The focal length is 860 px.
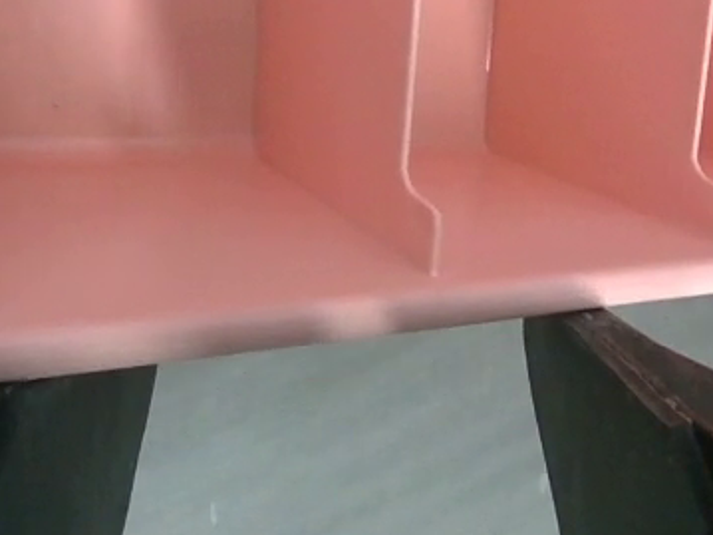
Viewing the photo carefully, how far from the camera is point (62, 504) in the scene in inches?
4.11

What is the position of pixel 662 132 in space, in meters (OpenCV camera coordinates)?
(0.056, -0.025, 0.157)

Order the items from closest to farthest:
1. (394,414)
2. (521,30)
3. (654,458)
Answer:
(654,458) < (521,30) < (394,414)

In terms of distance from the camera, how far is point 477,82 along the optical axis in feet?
0.65

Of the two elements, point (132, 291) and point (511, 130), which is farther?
point (511, 130)

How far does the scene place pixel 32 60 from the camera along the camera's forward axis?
160 millimetres

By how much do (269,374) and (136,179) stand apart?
67mm

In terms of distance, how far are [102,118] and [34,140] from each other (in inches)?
0.53

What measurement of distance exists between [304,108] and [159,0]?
38 mm

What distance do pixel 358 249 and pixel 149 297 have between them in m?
0.04

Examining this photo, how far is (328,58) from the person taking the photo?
0.494 feet

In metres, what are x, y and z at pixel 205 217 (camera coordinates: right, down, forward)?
(-0.024, -0.008, 0.136)

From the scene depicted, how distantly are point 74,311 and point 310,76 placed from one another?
0.07 m

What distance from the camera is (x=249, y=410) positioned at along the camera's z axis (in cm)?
20.4

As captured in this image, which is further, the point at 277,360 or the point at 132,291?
the point at 277,360

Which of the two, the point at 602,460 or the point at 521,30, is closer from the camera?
the point at 602,460

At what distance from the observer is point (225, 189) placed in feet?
0.50

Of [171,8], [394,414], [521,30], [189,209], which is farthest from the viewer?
[394,414]

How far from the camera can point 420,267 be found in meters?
0.12

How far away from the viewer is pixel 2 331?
0.311 feet

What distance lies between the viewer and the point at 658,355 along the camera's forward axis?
10.6 cm

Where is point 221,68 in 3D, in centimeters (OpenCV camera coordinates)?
(-2.8, -4.1, 17.4)

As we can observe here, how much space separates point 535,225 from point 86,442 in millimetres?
78
